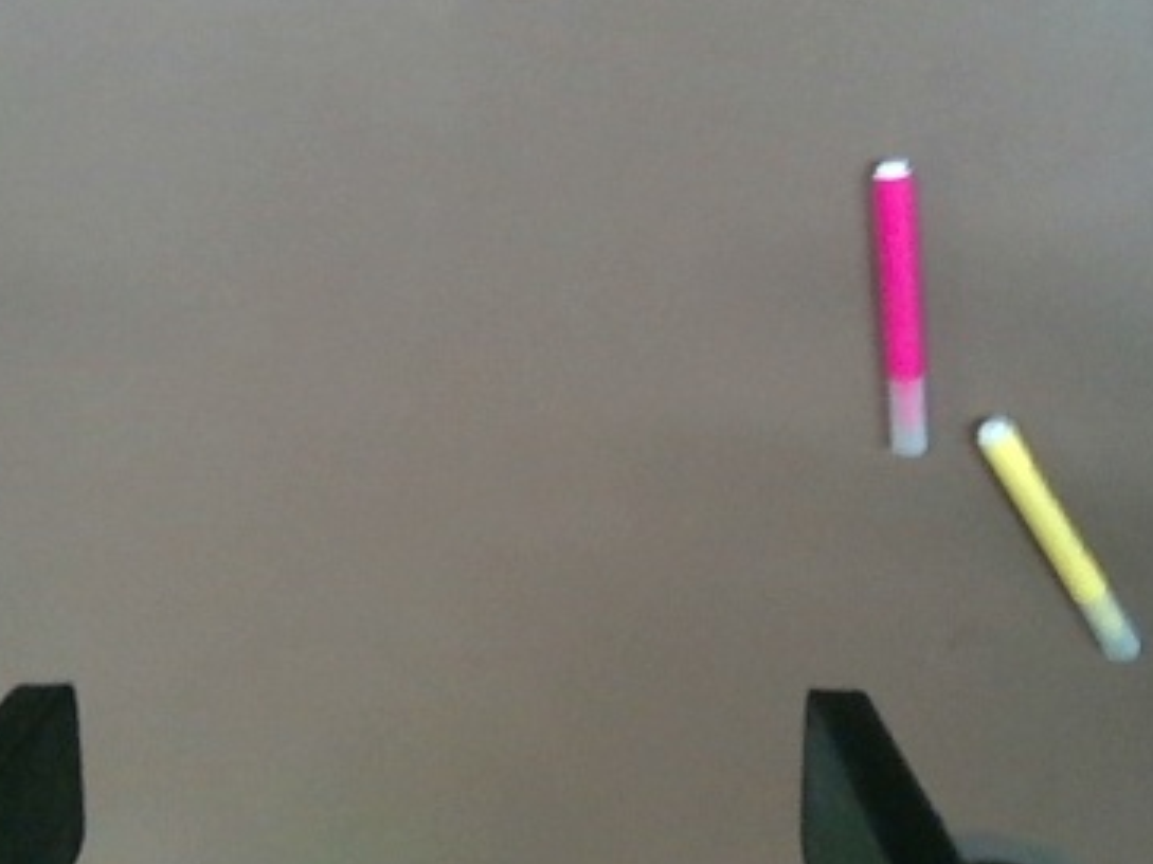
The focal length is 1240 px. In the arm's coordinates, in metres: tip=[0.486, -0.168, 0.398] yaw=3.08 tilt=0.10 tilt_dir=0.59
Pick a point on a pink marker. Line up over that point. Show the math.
Pink marker: at (897, 309)
Going straight down, the gripper lands at: (572, 298)
Offset right in the image ≈ 0.144 m
Offset up in the image ≈ -0.004 m
Image right, in the arm's axes = (cos(yaw), sin(yaw)) = (cos(3.08), sin(3.08)) = (-0.998, 0.062)
Image up, in the arm's axes = (-sin(yaw), cos(yaw)) = (-0.062, -0.998)
Move = offset right * image right + offset up * image up = 0.144 * (-0.998, 0.062) + (-0.004) * (-0.062, -0.998) = (-0.143, 0.013) m
New position = tip + move = (0.486, -0.168) + (-0.143, 0.013) = (0.343, -0.155) m
Distance to move = sqrt((-0.143)^2 + 0.013^2) = 0.144 m
Already lined up (within 0.02 m)? 0.144 >= 0.02, so no
